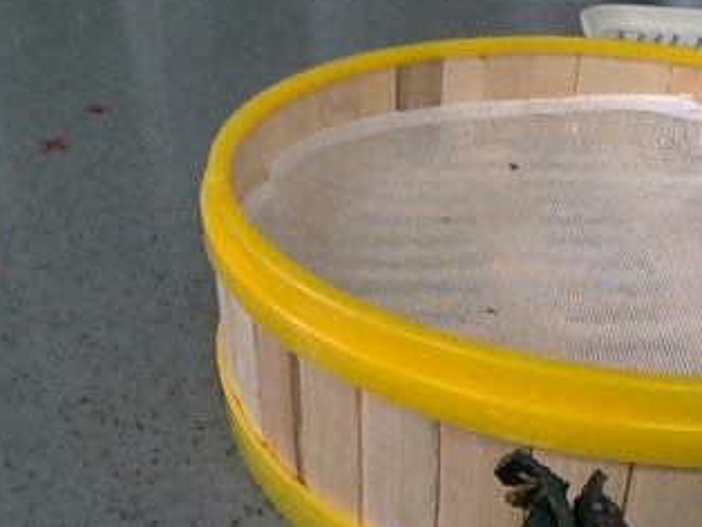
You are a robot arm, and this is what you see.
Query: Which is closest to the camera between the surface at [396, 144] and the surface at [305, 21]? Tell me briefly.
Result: It looks like the surface at [396, 144] is nearer.
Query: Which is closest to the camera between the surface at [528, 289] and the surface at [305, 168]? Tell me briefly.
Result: It looks like the surface at [528, 289] is nearer.
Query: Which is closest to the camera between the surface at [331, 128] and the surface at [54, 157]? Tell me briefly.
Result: It looks like the surface at [331, 128] is nearer.
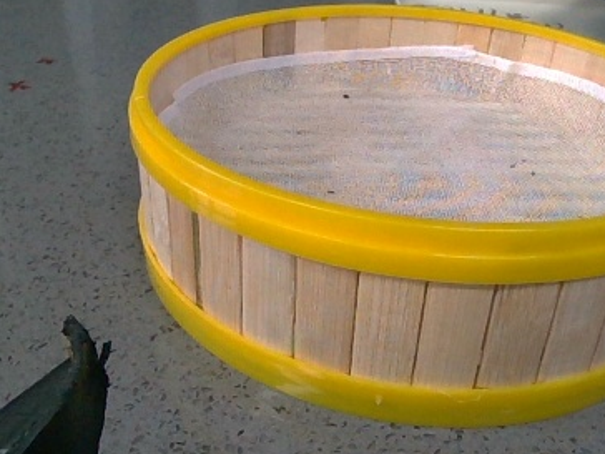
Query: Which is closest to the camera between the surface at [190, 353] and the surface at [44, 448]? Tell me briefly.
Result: It looks like the surface at [44, 448] is nearer.
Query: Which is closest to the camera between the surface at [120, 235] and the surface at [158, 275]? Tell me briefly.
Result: It looks like the surface at [158, 275] is nearer.
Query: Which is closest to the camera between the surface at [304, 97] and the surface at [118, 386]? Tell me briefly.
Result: It looks like the surface at [118, 386] is nearer.
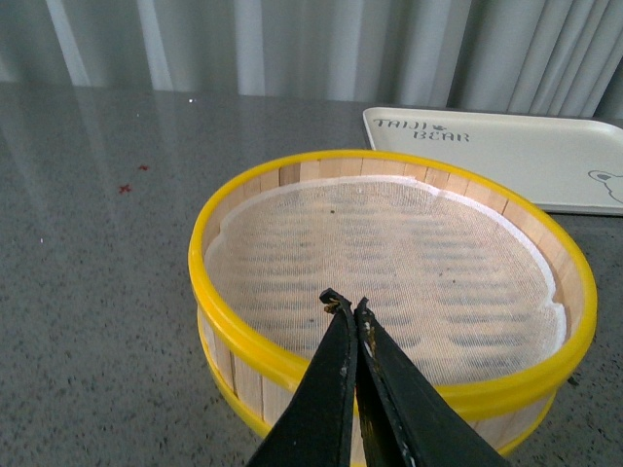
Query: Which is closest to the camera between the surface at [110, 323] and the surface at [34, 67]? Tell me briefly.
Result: It looks like the surface at [110, 323] is nearer.
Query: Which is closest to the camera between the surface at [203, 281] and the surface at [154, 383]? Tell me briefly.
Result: It looks like the surface at [203, 281] is nearer.
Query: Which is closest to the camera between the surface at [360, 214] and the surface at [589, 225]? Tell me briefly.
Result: It looks like the surface at [360, 214] is nearer.
